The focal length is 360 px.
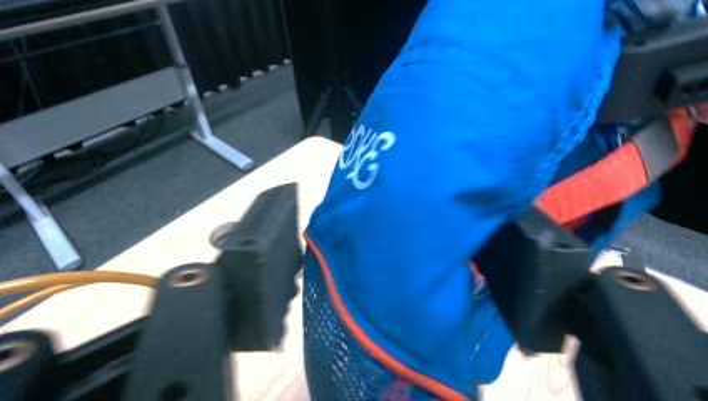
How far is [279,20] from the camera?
2.385 meters

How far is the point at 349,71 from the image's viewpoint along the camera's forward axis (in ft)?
5.099

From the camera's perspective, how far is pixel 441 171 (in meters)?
0.068

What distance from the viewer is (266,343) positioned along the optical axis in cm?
9.1

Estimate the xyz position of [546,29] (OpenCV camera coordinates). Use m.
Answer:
(0.037, -0.033, 0.069)

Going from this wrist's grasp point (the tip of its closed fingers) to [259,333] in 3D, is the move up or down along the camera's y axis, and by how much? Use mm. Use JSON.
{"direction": "down", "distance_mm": 25}

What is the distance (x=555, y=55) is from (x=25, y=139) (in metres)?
1.777

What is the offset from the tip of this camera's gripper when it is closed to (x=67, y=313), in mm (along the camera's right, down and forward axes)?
(-326, 117, 284)

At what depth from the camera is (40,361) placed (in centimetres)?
6.2

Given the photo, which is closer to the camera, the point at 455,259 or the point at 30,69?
the point at 455,259

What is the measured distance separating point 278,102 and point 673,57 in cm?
221.7

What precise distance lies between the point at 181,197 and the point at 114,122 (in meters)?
0.434

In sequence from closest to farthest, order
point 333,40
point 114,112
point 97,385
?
point 97,385 → point 333,40 → point 114,112

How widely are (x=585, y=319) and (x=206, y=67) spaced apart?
7.878ft

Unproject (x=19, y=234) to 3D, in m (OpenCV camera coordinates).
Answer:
(-1.297, 0.131, 1.393)

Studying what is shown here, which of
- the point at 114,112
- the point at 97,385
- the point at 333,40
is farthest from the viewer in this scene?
the point at 114,112

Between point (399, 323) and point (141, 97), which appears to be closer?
point (399, 323)

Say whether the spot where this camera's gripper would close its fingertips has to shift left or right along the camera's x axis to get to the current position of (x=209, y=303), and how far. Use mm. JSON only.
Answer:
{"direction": "left", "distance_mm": 38}

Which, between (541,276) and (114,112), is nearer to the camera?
(541,276)

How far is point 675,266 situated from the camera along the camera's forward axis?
1.112 metres

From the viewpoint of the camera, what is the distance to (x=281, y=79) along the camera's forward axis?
2.426 m

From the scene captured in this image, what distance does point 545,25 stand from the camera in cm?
6.9

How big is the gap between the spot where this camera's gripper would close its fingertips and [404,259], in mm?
43

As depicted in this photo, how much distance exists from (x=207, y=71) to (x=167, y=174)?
83.7 centimetres

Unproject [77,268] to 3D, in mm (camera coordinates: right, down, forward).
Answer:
(-964, 234, 1252)

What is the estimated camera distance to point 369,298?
7.3 cm

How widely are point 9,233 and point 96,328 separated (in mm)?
1479
